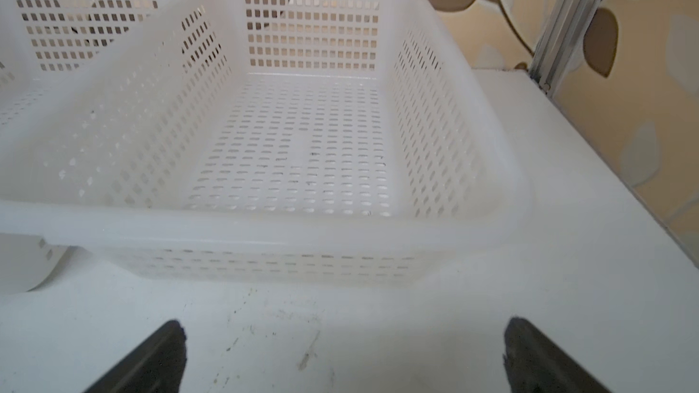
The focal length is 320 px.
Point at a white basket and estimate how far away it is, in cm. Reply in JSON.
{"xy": [281, 138], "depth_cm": 32.8}
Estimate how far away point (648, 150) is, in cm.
35.2
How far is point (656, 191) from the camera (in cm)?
34.2
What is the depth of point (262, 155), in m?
0.310
